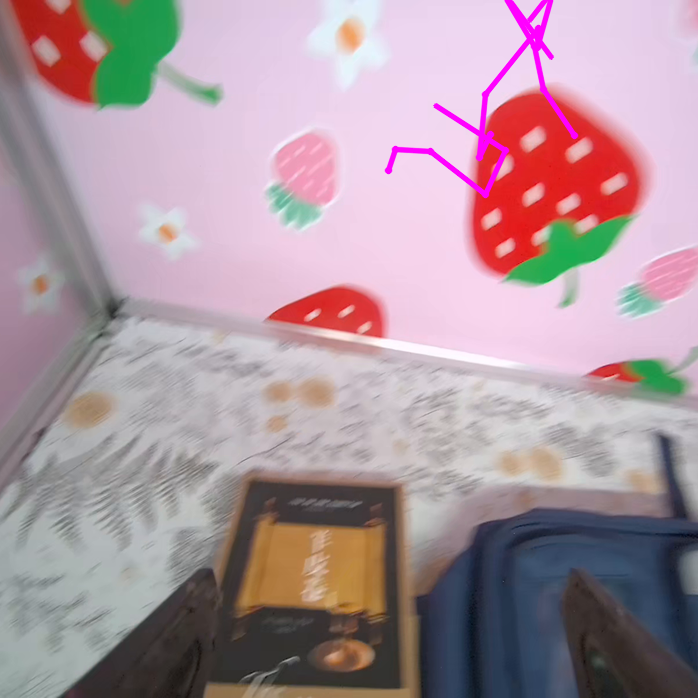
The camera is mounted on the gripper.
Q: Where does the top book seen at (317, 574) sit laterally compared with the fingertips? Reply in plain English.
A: The lateral move that lines the hand up with the top book seen at (317, 574) is 2.2 in to the left.
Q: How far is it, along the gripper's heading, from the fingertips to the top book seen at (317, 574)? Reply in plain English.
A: Looking down the gripper's axis, the fingertips are behind the top book seen at (317, 574) by 5.6 in.
